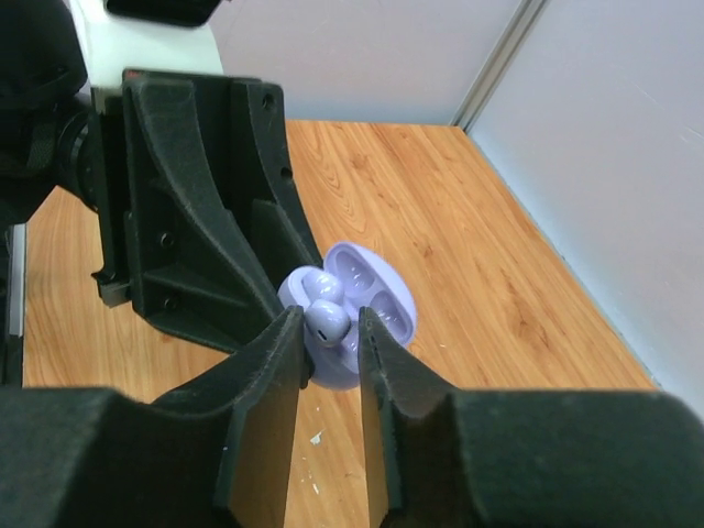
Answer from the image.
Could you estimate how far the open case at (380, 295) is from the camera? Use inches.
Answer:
about 6.3 inches
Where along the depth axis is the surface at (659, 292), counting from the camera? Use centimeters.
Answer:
about 59.3 centimeters
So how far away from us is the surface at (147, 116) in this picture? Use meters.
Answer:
about 0.144 meters
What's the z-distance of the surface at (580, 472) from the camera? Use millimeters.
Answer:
about 30 millimeters
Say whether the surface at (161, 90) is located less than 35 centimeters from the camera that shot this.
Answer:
yes
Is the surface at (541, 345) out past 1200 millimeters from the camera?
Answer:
no
